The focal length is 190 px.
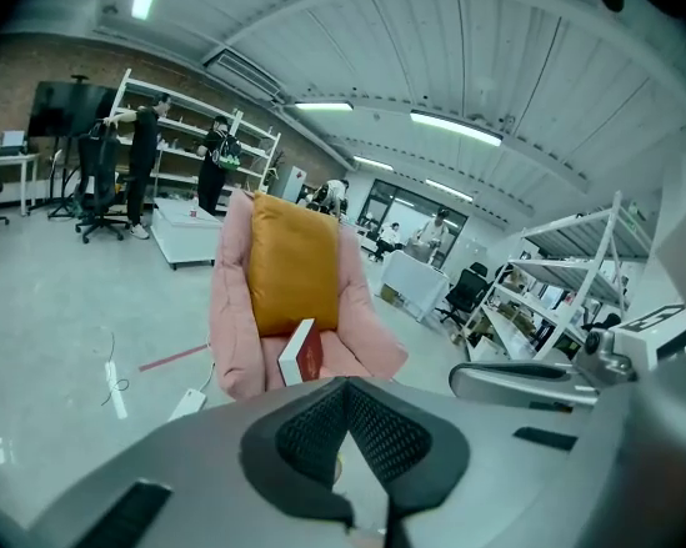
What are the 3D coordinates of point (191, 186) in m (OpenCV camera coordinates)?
(-2.805, -1.672, 2.825)

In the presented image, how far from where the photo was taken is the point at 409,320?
96.86 inches

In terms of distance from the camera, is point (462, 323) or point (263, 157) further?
point (263, 157)

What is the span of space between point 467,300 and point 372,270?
1.999 m

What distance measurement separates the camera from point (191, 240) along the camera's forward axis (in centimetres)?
139.9

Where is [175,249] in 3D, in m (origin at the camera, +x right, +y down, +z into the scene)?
(-1.423, -0.234, 1.301)

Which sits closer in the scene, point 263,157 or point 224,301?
point 224,301

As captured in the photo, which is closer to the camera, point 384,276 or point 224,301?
point 224,301

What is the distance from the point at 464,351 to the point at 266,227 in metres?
2.779

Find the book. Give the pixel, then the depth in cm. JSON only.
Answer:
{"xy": [300, 350], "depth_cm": 44.2}

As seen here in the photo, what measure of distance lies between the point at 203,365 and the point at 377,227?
5.595m

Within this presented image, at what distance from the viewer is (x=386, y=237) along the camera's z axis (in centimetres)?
512.3

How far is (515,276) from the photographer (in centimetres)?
416.4

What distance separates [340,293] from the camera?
0.848 metres

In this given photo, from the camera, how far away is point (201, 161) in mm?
2805

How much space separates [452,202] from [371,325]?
5660mm

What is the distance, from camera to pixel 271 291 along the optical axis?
23.48 inches

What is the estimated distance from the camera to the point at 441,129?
2.468 meters
